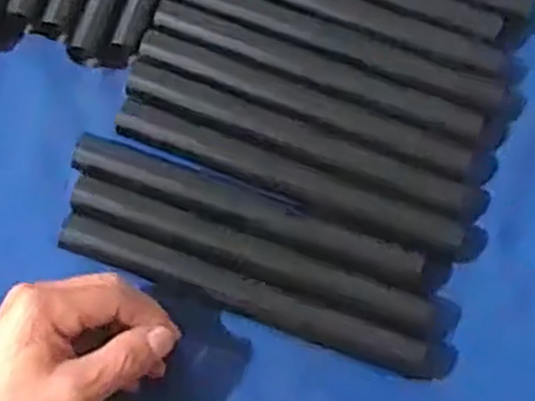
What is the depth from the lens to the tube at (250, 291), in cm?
47.0
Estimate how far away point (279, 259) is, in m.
0.470
